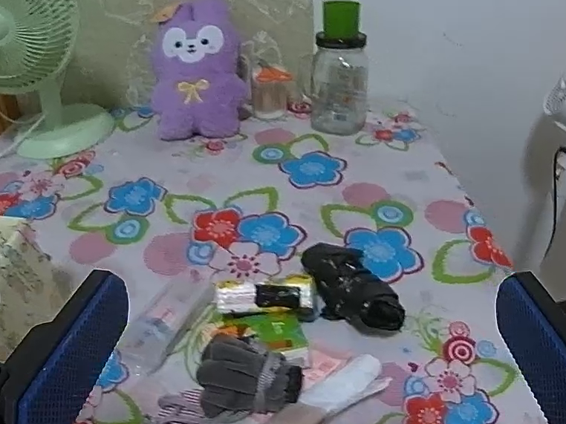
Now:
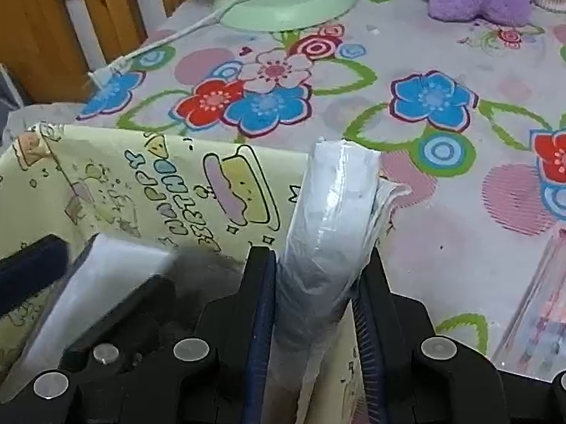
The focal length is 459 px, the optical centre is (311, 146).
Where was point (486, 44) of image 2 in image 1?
[193, 154]
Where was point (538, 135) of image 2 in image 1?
[201, 213]
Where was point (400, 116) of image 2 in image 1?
[108, 209]
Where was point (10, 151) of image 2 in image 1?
out of view
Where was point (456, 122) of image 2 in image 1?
[144, 210]
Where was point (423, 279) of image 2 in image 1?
hidden
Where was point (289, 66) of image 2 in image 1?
[51, 182]
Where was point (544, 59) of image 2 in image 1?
[236, 159]
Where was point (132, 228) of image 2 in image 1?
out of view
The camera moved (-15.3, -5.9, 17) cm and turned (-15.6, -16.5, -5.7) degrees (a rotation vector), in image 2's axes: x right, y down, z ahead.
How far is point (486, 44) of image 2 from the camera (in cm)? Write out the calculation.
Match in image 1: (193, 154)
Lens distortion: too large to triangulate
Depth ≈ 43.6 cm
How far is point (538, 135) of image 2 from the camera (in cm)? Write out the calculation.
Match in image 1: (201, 213)
Lens distortion: too large to triangulate
Depth ≈ 32.9 cm
